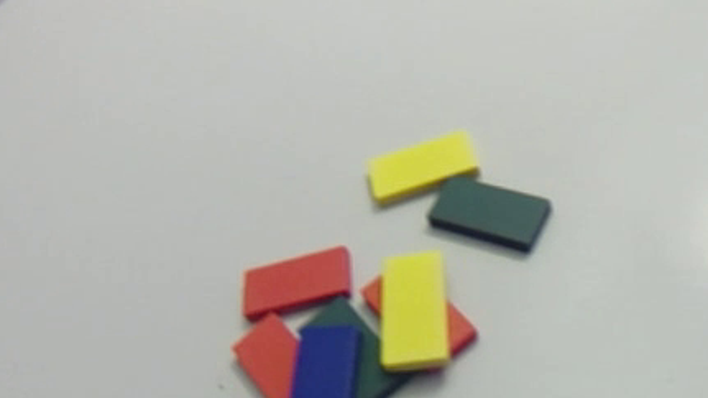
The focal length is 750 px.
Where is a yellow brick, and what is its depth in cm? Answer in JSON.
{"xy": [431, 161], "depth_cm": 29.1}
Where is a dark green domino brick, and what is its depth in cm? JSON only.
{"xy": [496, 214], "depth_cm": 27.0}
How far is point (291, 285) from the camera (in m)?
0.271
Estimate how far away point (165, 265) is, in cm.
29.8
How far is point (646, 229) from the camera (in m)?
0.260
